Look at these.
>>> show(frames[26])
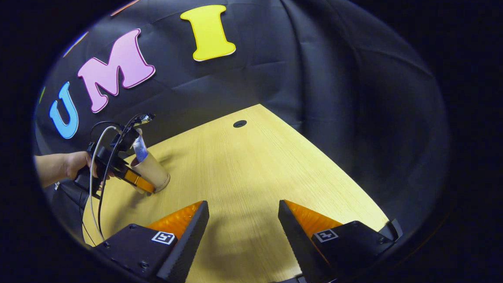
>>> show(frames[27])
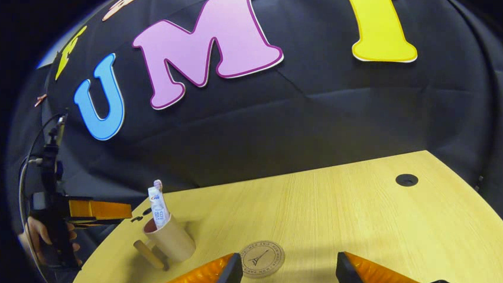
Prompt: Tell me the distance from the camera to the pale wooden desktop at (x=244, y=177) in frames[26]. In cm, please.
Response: approximately 30.9 cm

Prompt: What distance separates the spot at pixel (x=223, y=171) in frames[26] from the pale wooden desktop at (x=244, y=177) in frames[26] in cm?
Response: approximately 6.6 cm

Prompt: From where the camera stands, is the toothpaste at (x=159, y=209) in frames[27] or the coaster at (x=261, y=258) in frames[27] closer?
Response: the coaster

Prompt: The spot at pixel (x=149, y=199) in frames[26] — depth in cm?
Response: approximately 29.5 cm

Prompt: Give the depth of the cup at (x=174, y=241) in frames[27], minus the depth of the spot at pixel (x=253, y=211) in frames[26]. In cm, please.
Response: 7.1 cm

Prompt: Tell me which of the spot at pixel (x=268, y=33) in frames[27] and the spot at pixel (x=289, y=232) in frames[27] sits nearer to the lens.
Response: the spot at pixel (x=289, y=232) in frames[27]

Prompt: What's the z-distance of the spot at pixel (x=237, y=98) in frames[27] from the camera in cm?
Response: approximately 45.1 cm

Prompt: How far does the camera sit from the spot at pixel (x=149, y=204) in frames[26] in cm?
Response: approximately 27.7 cm

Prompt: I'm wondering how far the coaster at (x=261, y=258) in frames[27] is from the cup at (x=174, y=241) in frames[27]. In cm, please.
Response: approximately 17.7 cm

